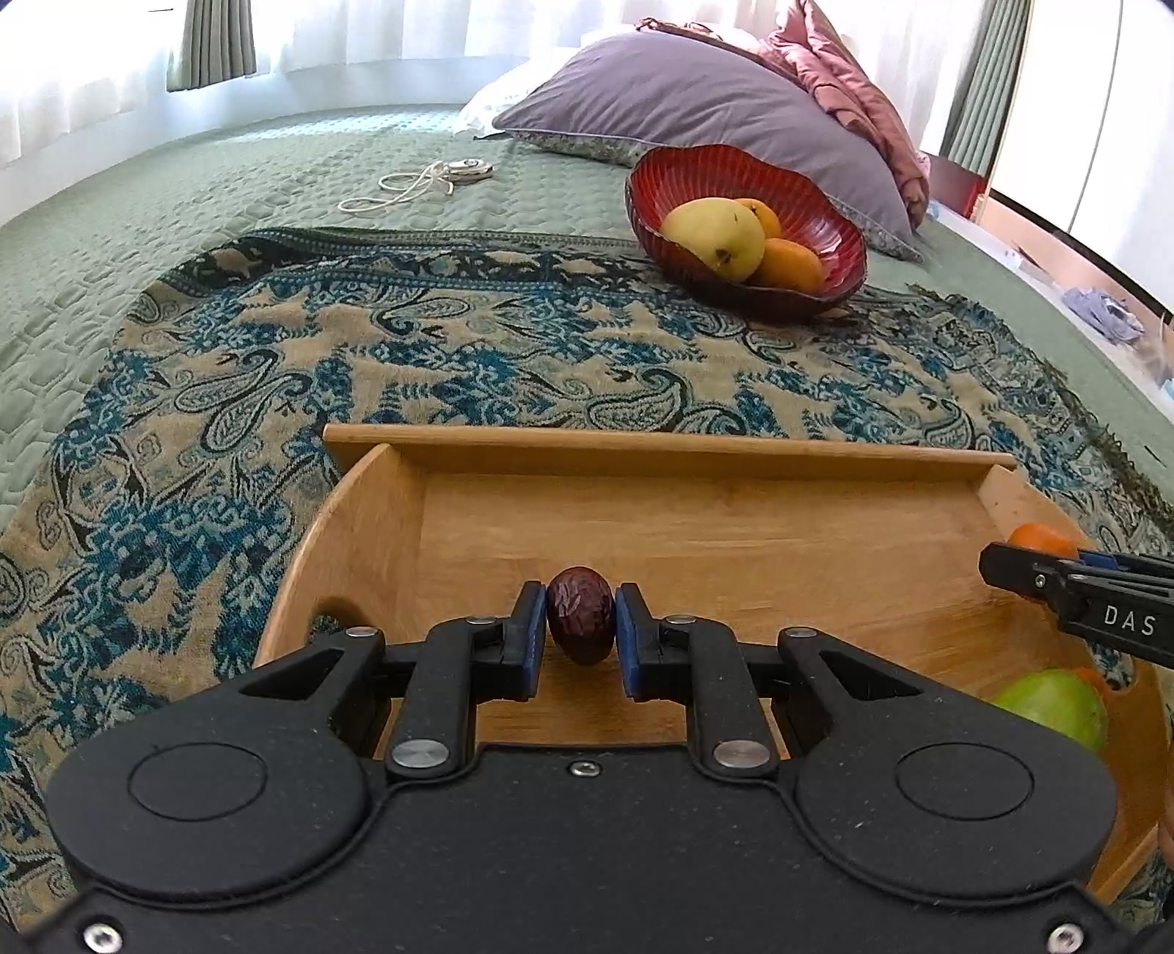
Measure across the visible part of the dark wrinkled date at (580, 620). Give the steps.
Physical span ≈ 2.8 cm
Endpoints: (578, 566), (583, 665)
Apparent span = sqrt((583 - 578)^2 + (665 - 566)^2) = 99 px
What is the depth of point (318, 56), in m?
1.034
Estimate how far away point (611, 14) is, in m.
1.037
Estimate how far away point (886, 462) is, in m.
0.241
